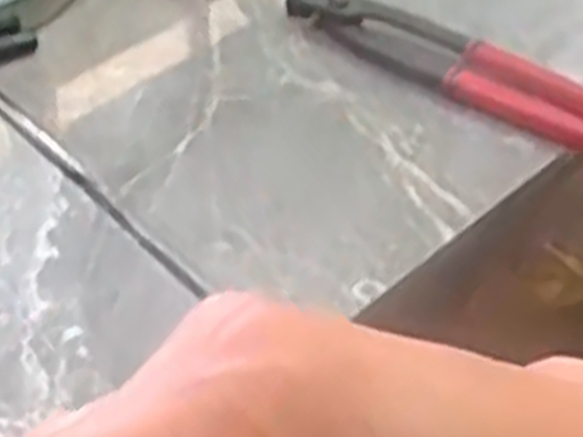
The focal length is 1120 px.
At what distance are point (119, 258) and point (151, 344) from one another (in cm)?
4.3

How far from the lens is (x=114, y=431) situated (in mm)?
169

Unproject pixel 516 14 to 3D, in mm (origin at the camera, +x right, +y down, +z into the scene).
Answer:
(116, -105, 577)

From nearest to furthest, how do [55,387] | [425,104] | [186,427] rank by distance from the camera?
[186,427]
[55,387]
[425,104]

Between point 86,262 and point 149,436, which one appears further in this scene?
point 86,262

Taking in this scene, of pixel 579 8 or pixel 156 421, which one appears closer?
pixel 156 421

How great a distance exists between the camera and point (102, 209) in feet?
1.528

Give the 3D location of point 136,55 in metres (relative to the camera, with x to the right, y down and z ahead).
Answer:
(-0.074, -0.077, 0.526)

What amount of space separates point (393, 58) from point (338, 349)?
367mm

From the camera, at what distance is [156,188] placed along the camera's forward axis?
1.551 feet

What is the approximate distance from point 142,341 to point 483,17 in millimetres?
260

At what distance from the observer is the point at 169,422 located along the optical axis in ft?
0.551

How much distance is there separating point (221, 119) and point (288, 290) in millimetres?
98

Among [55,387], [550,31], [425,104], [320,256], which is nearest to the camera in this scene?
[55,387]

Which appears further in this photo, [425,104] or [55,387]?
[425,104]

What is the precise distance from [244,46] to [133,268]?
0.143 metres

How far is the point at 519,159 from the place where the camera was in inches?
19.54

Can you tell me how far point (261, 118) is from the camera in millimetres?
505

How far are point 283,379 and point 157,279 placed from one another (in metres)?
0.277

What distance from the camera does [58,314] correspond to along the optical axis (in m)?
0.428

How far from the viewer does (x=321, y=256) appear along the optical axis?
456 millimetres

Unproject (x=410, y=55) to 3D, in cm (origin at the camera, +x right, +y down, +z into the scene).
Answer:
(5.6, -7.8, 53.2)

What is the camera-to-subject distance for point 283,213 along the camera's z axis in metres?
0.469
